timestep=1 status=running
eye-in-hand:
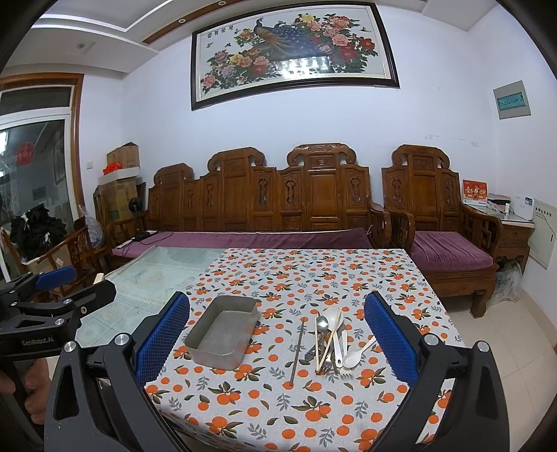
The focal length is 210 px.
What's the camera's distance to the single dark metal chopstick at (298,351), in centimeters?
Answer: Roughly 41.9cm.
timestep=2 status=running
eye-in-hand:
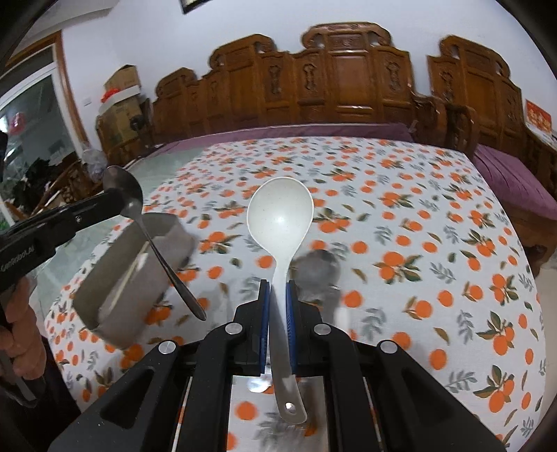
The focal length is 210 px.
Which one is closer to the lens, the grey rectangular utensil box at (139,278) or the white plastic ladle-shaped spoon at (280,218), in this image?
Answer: The white plastic ladle-shaped spoon.
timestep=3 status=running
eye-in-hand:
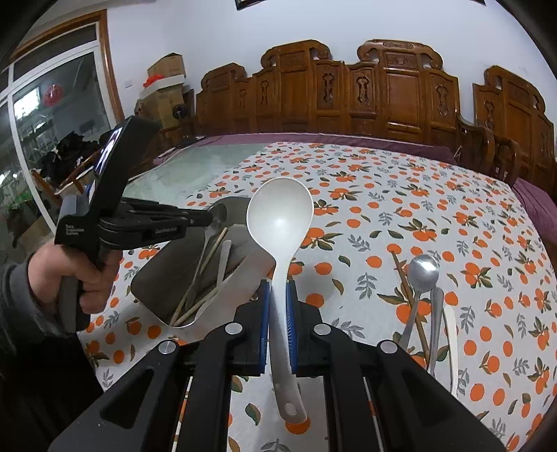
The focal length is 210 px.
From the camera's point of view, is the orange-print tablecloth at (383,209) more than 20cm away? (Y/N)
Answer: Y.
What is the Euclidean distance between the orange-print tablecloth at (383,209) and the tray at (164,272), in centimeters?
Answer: Roughly 35.6cm.
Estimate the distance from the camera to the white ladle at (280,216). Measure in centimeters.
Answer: Roughly 16.2cm.
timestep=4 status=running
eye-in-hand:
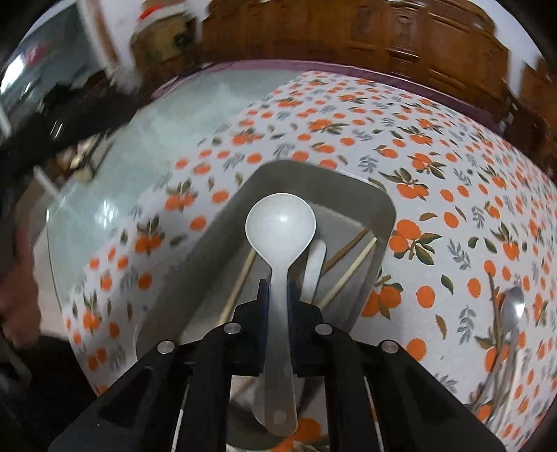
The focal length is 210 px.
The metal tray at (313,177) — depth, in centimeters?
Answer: Roughly 18.8cm.
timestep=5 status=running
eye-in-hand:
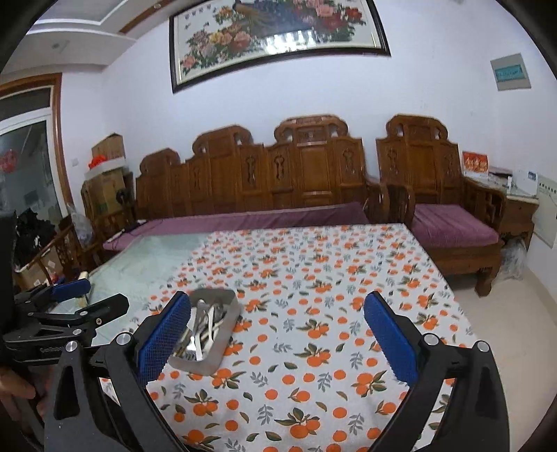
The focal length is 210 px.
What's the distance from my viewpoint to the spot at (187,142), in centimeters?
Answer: Roughly 161.9cm.
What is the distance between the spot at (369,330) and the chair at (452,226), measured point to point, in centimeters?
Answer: Roughly 90.2cm.
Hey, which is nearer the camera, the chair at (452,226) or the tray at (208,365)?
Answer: The tray.
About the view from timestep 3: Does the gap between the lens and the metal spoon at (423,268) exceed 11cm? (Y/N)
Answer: Y.
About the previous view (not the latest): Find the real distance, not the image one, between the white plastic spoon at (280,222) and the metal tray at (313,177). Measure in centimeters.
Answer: Roughly 6.0cm.
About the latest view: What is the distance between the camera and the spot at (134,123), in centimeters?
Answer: Roughly 163.5cm.
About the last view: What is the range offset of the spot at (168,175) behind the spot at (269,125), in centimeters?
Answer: Roughly 27.5cm.
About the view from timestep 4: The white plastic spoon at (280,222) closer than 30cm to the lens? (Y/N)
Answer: Y.
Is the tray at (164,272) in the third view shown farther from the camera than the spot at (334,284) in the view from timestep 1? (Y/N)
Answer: N.
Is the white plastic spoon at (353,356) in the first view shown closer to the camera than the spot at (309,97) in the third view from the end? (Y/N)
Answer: Y.
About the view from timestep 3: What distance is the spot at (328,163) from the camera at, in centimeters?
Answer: Roughly 52.2cm.
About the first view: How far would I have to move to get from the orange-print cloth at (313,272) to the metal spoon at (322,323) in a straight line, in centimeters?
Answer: Roughly 30.3cm.
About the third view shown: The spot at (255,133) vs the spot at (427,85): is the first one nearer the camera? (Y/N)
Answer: N.
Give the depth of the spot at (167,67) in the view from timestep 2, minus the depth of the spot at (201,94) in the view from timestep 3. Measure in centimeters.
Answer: -35.5cm.
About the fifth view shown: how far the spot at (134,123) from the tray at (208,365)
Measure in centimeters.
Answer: Roughly 234.3cm.
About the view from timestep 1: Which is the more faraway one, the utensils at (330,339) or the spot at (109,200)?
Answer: The spot at (109,200).
